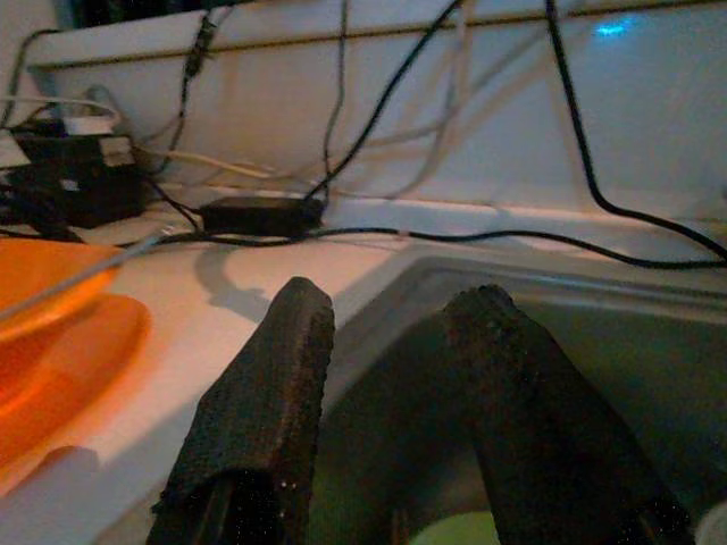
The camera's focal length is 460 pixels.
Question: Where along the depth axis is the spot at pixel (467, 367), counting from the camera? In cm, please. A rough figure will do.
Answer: approx. 9 centimetres

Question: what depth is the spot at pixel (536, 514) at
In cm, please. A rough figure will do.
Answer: approx. 6 centimetres

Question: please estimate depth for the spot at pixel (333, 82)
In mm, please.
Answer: approx. 438 millimetres

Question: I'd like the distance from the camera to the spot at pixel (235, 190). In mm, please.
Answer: approx. 546 millimetres

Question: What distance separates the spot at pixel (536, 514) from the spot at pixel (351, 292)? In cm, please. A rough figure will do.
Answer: approx. 29 centimetres

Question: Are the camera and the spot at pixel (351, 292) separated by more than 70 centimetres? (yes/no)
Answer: no

